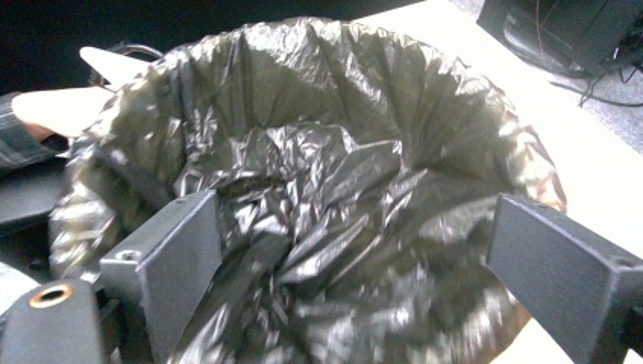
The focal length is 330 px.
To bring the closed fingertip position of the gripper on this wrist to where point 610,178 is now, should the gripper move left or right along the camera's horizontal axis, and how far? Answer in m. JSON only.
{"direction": "right", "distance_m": 0.323}

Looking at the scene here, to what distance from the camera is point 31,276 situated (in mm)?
468

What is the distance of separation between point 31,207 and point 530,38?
5.992ft

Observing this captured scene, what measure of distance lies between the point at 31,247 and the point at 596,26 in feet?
6.01

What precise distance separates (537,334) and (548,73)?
64.09 inches

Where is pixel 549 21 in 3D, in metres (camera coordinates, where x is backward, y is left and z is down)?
(-1.389, -0.972, -0.679)

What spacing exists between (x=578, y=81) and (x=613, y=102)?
164 millimetres

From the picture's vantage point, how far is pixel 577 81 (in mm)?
1477

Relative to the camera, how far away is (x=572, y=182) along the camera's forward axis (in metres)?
0.37

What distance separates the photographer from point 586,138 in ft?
1.33

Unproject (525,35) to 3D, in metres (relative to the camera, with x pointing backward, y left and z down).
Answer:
(-1.492, -0.933, -0.667)

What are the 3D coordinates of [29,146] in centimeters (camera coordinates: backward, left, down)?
(-36.4, 32.4, -3.9)

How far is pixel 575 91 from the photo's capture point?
1.44 m

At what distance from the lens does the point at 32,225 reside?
371mm

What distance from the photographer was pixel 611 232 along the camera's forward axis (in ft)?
1.11

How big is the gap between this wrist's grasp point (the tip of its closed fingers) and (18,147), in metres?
0.42

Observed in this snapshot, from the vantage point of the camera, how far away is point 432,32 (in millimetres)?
539

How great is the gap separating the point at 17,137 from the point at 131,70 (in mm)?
176

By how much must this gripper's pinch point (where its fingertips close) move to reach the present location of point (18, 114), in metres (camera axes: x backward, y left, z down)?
(-0.239, 0.333, -0.079)

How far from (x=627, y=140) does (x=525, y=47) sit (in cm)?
57.6

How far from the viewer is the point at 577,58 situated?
4.608 ft
